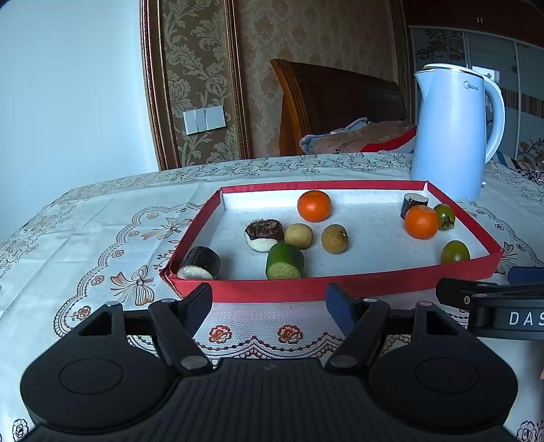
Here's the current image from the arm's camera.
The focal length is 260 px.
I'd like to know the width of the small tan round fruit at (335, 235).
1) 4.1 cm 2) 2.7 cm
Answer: 2)
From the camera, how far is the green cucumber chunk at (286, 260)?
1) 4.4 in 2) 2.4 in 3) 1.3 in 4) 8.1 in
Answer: 4)
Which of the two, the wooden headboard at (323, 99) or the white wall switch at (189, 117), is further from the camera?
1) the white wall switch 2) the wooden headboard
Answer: 2)
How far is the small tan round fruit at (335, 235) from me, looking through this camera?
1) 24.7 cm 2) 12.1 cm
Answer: 1)
